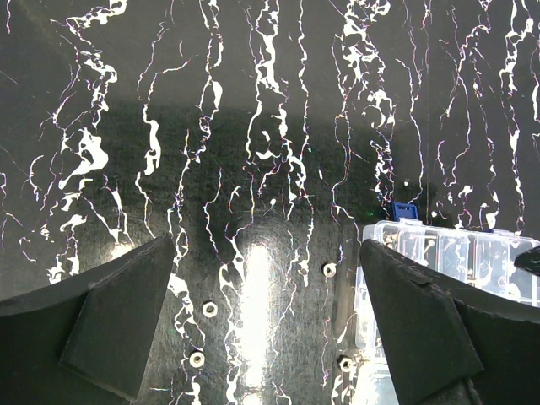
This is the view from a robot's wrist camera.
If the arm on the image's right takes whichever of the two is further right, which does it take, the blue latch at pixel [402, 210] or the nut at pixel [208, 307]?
The blue latch.
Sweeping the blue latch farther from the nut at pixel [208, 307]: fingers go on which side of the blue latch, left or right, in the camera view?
Left.
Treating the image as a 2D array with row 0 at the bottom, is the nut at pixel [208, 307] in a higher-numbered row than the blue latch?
No.
